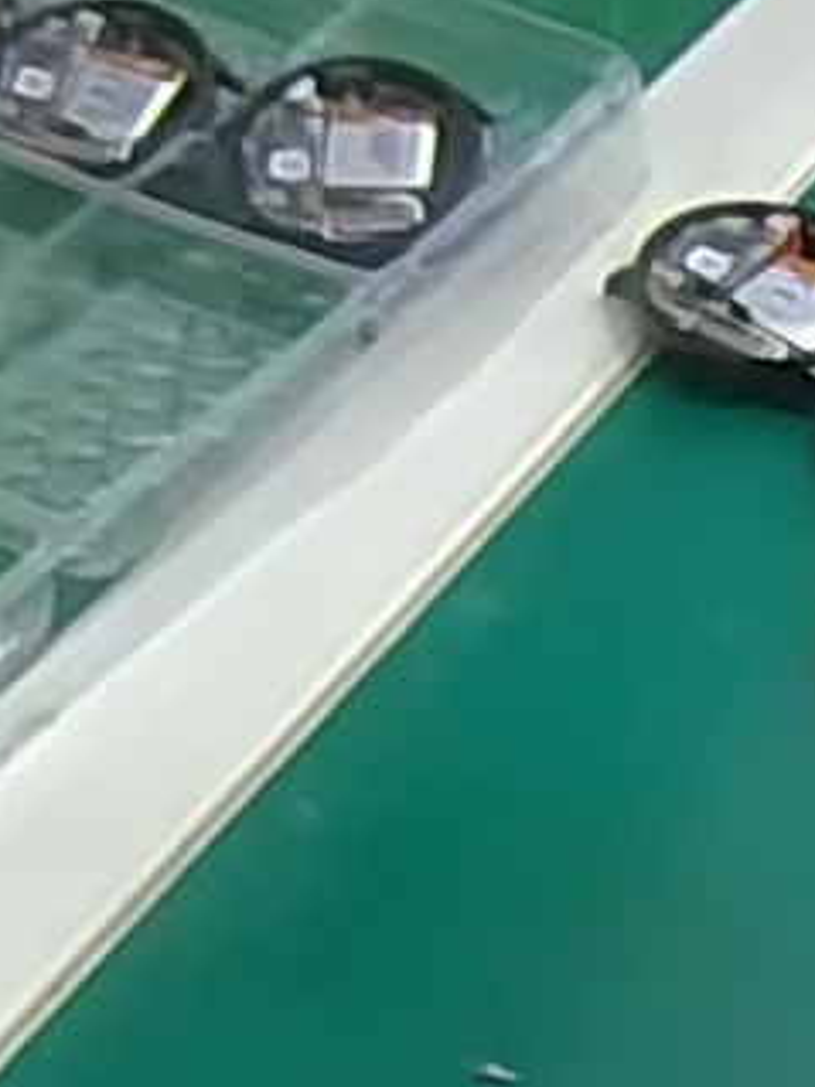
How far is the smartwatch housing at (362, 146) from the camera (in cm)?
36.5
